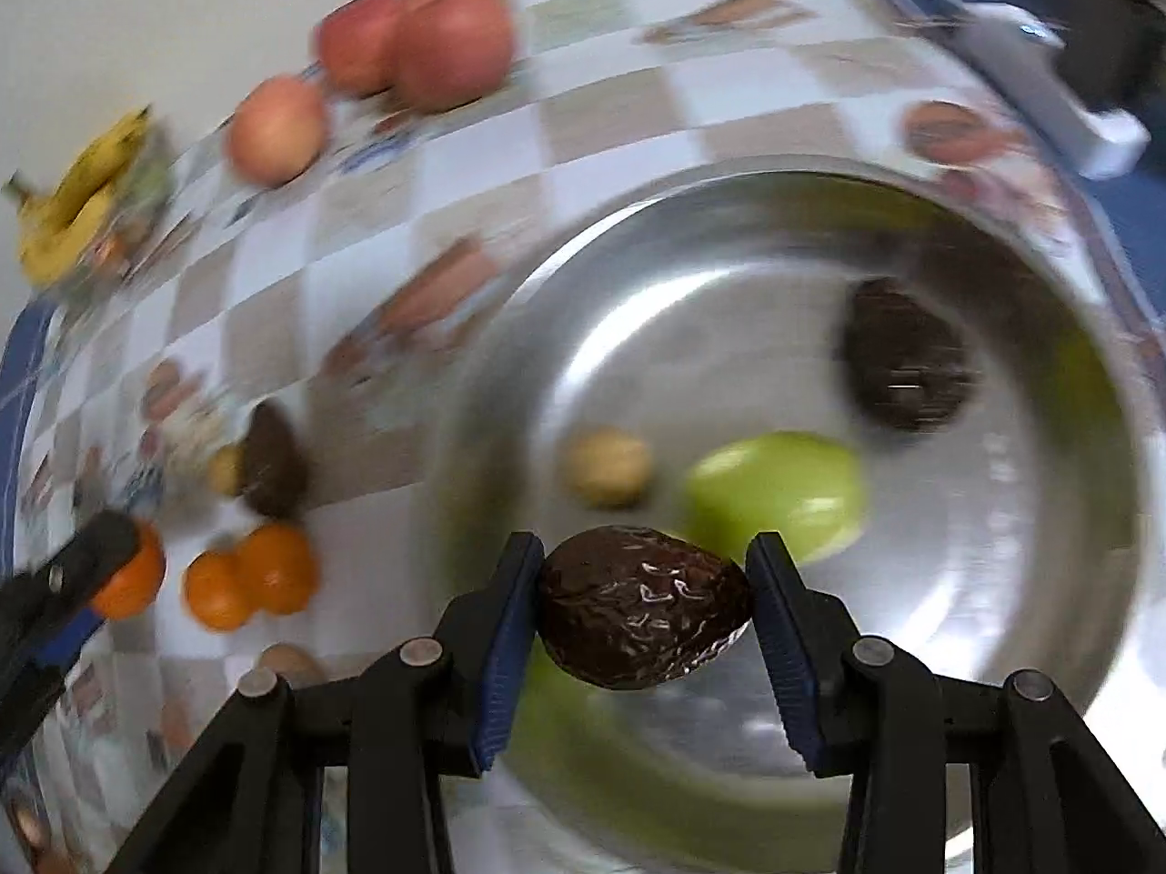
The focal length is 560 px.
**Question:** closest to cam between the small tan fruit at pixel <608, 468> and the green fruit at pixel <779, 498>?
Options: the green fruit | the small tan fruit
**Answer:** the green fruit

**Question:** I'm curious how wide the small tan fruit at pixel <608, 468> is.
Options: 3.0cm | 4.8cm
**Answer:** 3.0cm

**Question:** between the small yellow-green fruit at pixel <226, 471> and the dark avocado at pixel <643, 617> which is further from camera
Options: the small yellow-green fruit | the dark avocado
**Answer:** the small yellow-green fruit

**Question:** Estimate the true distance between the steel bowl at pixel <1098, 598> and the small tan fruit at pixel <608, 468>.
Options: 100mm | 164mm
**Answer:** 164mm

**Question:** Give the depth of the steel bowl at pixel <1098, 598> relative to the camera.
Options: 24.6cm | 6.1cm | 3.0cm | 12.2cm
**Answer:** 12.2cm

